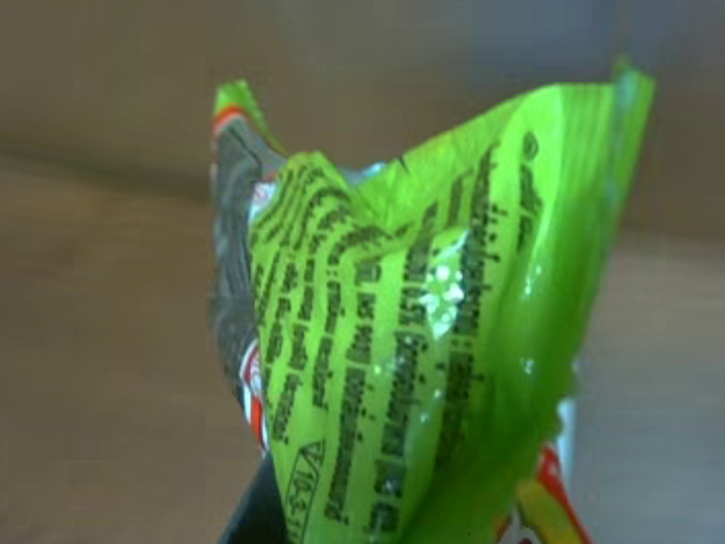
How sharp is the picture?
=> It is rather soft and grainy, with a blurred background.
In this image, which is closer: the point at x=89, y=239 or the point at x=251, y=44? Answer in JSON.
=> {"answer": "point at x=251, y=44"}
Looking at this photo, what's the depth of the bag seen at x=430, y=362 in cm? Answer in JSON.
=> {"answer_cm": 6.8}
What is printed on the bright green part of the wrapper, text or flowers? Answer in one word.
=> Text
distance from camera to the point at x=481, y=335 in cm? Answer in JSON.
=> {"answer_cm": 6.8}
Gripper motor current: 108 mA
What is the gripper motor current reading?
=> 108 mA
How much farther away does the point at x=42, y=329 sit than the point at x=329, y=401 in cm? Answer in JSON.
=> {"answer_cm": 42.5}
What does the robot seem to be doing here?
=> Holding up a snack-style packet
